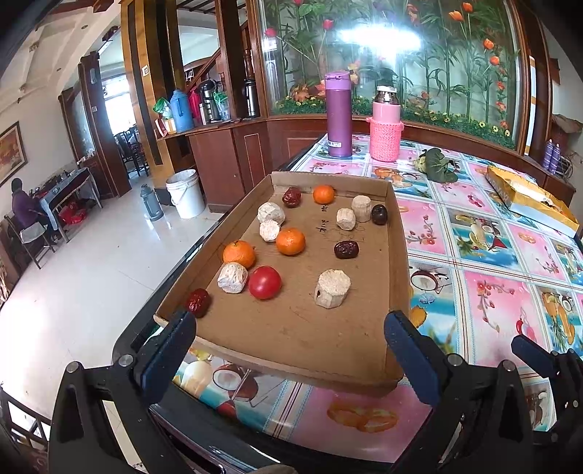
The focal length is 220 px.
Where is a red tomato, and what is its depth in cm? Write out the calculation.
Location: (265, 283)
Endpoints: (253, 296), (276, 270)
Apparent size = sqrt((276 - 253)**2 + (296 - 270)**2) = 35 px
Real size ~ 3.4 cm
Depth = focal length * real size / apparent size = 220 * 3.4 / 35 = 21.4 cm
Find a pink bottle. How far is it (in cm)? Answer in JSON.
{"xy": [386, 124], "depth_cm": 42.2}
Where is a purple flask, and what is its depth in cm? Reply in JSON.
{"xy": [339, 115], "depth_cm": 46.1}
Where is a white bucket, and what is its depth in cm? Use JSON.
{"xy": [186, 193], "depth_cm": 171.9}
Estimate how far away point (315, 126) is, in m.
1.28
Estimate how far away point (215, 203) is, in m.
1.79
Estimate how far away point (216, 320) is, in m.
0.20
